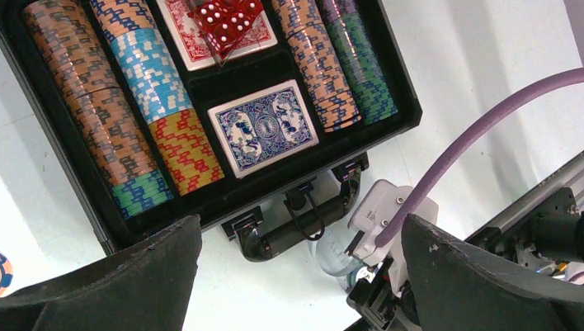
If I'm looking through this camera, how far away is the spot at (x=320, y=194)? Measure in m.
I'd say 0.375 meters.
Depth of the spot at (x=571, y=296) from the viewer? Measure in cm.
Looks like 5.9 centimeters.
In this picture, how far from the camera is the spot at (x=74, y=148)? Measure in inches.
Maybe 10.3 inches.
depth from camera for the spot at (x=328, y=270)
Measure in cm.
Depth: 36.7 centimeters.
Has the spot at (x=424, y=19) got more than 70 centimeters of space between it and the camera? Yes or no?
No
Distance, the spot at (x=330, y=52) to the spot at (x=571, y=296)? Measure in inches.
Close to 12.2 inches.
